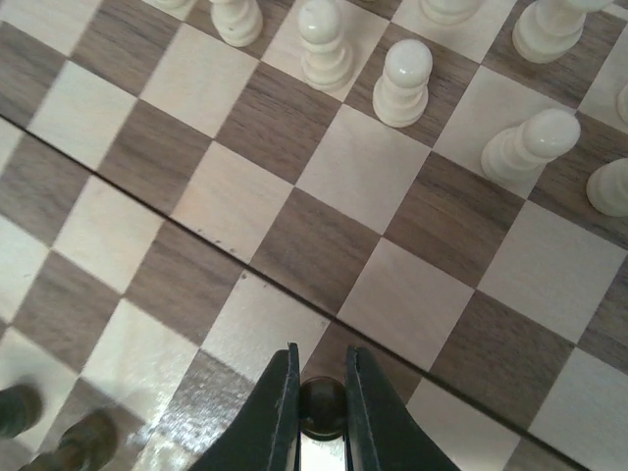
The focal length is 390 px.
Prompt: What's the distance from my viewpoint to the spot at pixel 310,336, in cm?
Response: Estimated at 11.4 cm.

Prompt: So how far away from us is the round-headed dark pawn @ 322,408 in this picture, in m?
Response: About 0.083 m from the camera.

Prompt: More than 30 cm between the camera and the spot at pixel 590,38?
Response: No

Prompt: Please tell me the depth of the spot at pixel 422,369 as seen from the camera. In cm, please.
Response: Depth: 11.0 cm.

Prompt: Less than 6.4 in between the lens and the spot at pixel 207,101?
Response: Yes

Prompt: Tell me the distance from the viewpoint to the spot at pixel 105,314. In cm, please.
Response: Estimated at 12.3 cm.

